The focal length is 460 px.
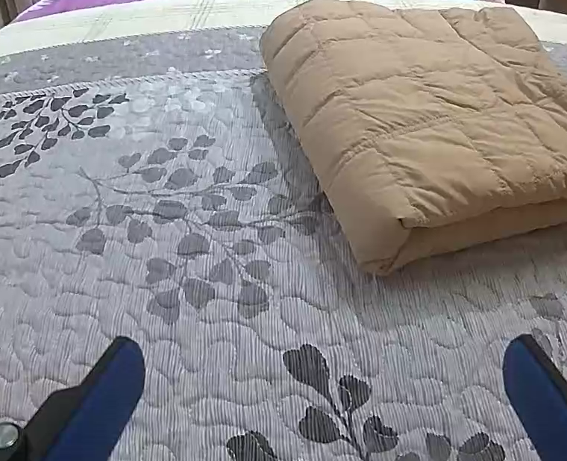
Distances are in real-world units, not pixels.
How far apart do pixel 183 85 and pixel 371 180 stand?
27.3 cm

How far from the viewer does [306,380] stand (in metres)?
0.236

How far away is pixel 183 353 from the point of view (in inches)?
9.63

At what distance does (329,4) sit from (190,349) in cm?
34.6

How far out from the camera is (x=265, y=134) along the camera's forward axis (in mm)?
387

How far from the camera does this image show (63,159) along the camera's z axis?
0.373m

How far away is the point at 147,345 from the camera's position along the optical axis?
0.248 meters

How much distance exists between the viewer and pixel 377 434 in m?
0.216

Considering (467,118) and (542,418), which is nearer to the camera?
(542,418)

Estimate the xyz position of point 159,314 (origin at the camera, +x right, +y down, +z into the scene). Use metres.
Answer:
(-0.075, 0.050, 0.263)

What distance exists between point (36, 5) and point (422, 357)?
1.231m

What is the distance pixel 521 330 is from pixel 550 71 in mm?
229

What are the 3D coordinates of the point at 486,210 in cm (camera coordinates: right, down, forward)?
(12.3, -1.2, 25.8)

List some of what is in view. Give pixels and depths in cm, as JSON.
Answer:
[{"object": "bed", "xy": [38, 251], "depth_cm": 29.7}, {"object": "tan quilted coat", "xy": [440, 117], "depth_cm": 28.4}]

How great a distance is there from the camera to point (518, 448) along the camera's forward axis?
0.202m

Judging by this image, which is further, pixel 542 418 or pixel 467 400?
pixel 467 400

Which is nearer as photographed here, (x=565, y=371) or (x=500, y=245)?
(x=565, y=371)

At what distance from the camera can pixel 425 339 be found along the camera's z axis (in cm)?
25.1
